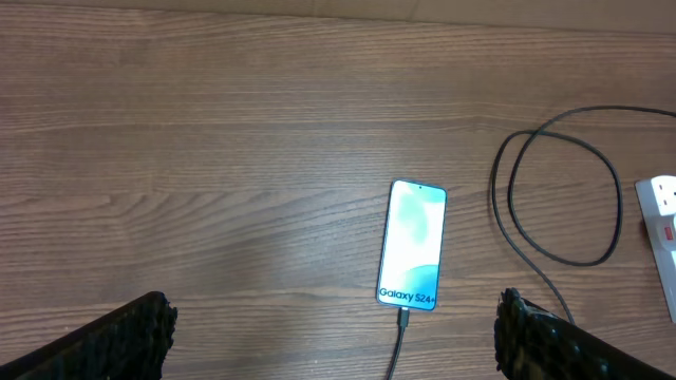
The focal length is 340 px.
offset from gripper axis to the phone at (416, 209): 10.1 centimetres to the right, 14.6 centimetres down
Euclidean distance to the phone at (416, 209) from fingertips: 36.5 centimetres
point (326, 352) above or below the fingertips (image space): below
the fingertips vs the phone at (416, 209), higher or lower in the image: lower
